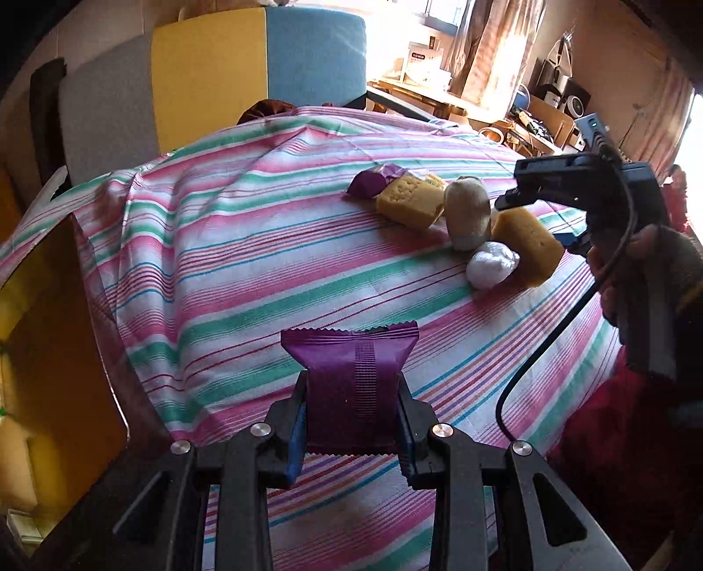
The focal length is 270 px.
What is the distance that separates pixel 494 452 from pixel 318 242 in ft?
0.680

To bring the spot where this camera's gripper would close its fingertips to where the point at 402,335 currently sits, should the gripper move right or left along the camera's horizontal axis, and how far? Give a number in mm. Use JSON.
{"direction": "right", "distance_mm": 22}

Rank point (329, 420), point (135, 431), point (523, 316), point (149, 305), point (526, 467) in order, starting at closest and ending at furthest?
point (526, 467) → point (329, 420) → point (135, 431) → point (149, 305) → point (523, 316)

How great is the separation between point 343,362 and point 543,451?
17.5 cm

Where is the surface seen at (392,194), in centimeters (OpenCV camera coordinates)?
(4.2, -11.1, 24.8)

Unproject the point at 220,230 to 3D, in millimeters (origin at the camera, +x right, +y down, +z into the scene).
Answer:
(-118, -71, 221)

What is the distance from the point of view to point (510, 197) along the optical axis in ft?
0.675

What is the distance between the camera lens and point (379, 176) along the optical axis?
0.259 meters

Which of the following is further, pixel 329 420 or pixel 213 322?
pixel 213 322

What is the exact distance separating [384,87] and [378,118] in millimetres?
759

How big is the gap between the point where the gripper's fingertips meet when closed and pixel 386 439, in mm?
44

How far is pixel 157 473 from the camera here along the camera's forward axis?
0.162ft

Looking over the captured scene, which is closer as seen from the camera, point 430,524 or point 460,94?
point 430,524

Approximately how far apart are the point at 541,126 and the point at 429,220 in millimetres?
1864

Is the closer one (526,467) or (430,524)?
(526,467)

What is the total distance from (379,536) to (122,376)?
0.632ft

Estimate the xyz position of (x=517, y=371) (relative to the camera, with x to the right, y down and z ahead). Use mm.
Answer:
(133, 50, 179)

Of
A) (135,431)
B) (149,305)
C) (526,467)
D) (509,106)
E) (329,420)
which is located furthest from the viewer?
(509,106)

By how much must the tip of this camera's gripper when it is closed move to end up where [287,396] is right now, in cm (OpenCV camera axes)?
(-3.6, 1.7, 1.8)

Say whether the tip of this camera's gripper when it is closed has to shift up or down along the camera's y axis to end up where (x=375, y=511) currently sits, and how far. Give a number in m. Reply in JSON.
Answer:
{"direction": "down", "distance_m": 0.075}

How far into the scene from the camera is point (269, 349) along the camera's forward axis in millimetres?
164

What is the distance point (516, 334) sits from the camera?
20.1 centimetres

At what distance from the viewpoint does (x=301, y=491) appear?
11.8 centimetres

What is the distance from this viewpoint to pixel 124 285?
171 millimetres

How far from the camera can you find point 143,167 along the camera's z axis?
0.276 meters

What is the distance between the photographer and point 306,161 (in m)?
0.323

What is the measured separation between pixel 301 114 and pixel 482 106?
1.418 metres
